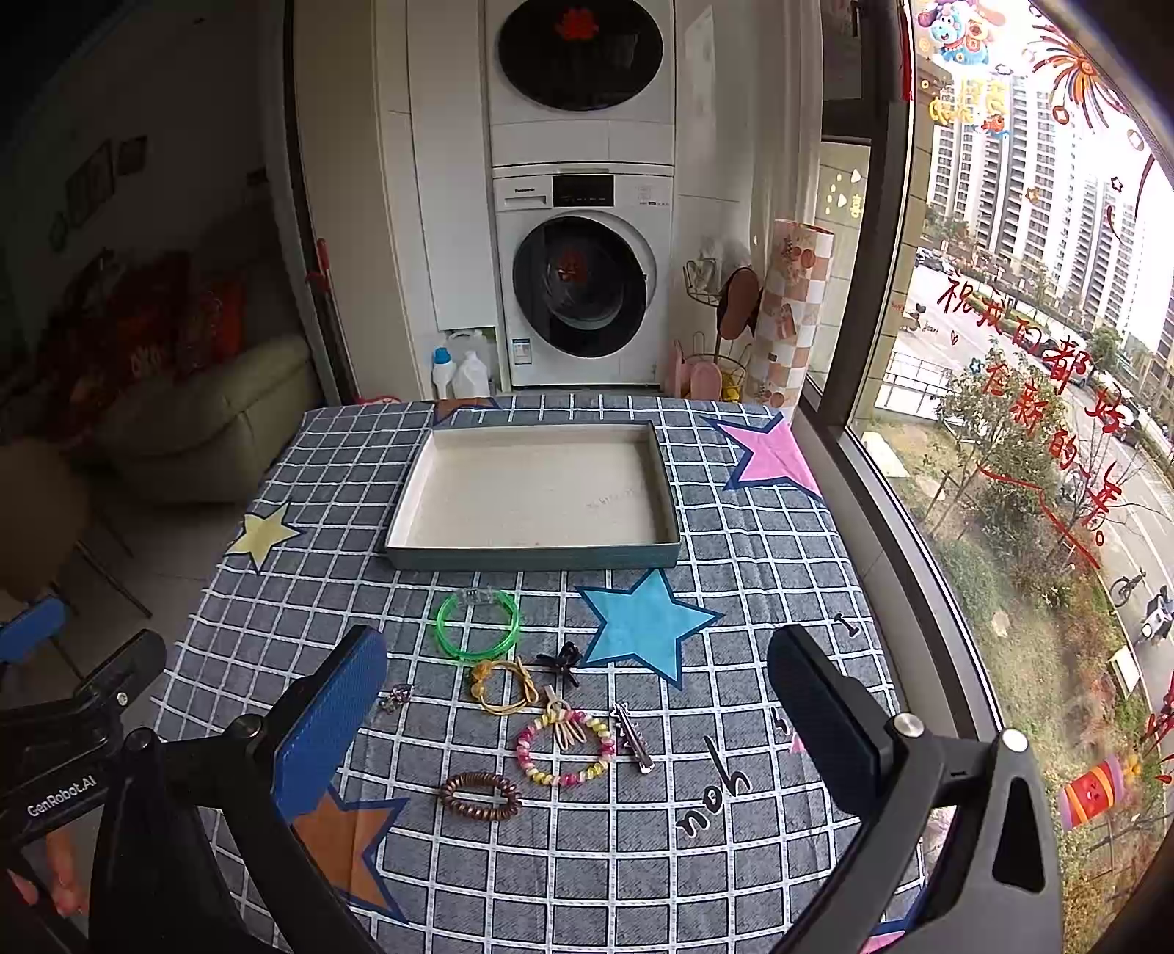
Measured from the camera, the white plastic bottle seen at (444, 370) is 153 cm away.
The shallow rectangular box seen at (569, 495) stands 4 cm high.
